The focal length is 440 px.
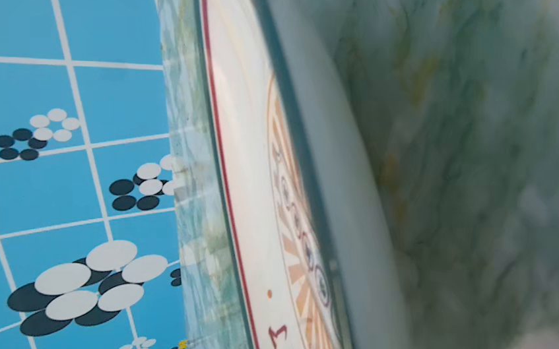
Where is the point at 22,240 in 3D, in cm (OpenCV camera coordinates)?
(-26.7, 6.5, 59.1)

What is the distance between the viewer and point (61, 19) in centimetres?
43.5

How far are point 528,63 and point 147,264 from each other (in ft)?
2.210

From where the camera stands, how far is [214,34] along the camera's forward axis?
173 mm

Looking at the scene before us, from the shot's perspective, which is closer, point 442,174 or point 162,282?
point 442,174

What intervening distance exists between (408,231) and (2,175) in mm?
493

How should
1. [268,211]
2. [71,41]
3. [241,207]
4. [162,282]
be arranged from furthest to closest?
1. [162,282]
2. [71,41]
3. [241,207]
4. [268,211]

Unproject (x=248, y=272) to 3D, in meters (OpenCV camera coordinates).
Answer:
(-0.011, 0.044, 0.226)

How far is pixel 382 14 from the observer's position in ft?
0.393

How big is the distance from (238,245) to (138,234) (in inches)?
17.64

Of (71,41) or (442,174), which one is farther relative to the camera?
(71,41)

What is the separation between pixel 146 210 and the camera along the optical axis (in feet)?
2.059

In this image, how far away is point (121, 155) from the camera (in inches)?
21.82

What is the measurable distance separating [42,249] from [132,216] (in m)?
0.094

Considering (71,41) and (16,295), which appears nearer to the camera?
(71,41)

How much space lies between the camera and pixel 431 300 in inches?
5.08

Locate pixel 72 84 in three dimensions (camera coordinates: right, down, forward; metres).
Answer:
(-0.183, -0.081, 0.480)

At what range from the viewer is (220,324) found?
477 mm

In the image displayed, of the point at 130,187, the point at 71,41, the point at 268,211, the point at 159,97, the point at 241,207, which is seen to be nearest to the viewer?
the point at 268,211

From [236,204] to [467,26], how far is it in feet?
0.505

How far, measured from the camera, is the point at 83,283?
0.677 metres

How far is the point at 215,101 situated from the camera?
210mm

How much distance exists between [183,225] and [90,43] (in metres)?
0.200
